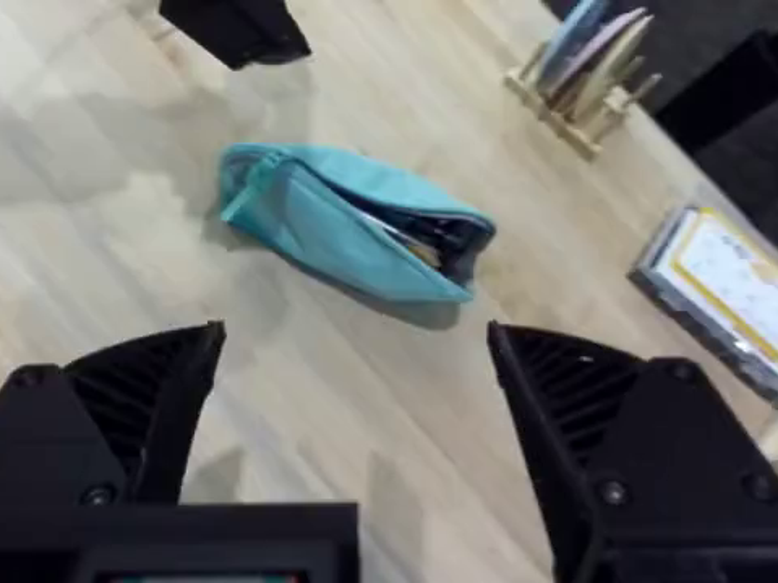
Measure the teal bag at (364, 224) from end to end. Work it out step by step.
Physical size: about 22.2 cm
Opposite edges: (220, 172), (472, 263)
Apparent size = sqrt((472 - 220)^2 + (263 - 172)^2) = 268 px
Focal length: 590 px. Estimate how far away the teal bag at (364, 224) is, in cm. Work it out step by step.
Distance = focal length * physical size / apparent size = 590 * 22.2 / 268 = 48.9 cm
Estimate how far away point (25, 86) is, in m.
0.506
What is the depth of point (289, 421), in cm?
47.6
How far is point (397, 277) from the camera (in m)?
0.468
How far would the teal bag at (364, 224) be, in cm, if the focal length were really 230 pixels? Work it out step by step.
Distance = focal length * physical size / apparent size = 230 * 22.2 / 268 = 19.1 cm
